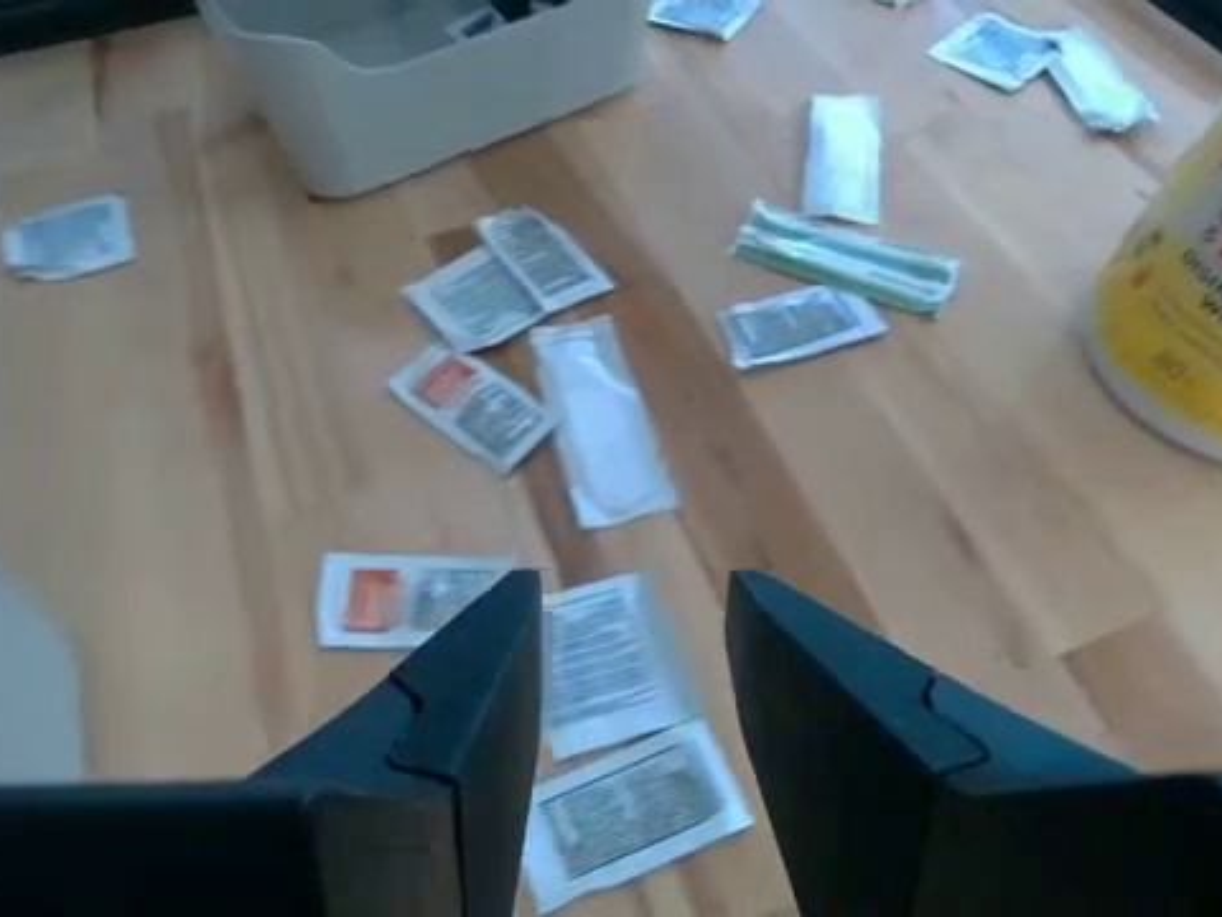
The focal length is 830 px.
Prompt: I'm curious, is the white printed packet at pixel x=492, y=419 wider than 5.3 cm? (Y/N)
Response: N

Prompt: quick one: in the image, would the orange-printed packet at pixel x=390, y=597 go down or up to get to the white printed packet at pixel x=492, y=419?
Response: Up

